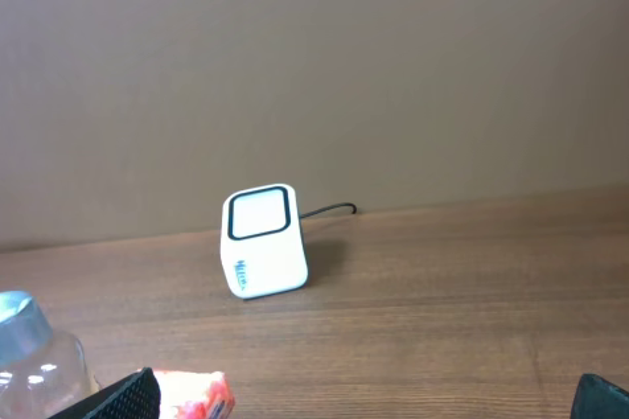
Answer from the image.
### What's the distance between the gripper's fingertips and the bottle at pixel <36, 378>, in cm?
20.0 centimetres away.

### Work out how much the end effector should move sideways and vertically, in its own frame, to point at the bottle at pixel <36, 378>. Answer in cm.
Go 16.2 centimetres to the left and 7.8 centimetres down.

